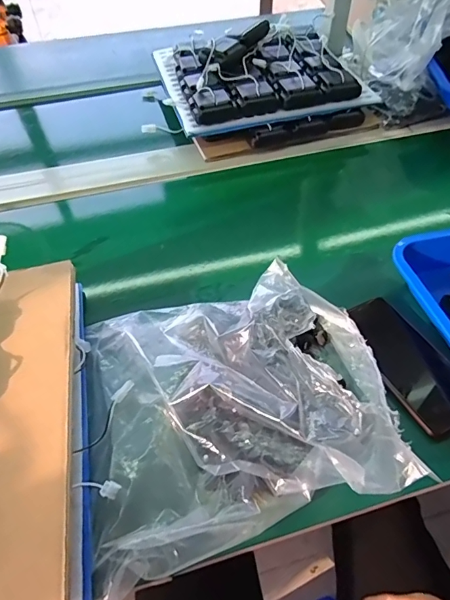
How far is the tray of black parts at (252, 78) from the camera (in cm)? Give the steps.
Endpoints: (164, 104), (351, 71)
Actual span ~ 34.9 cm
Span in pixels = sqrt((351 - 164)**2 + (104 - 71)**2) = 190 px
Focal length ~ 430 px
Distance from the camera = focal length * actual span / span in pixels = 430 * 34.9 / 190 = 79.0 cm
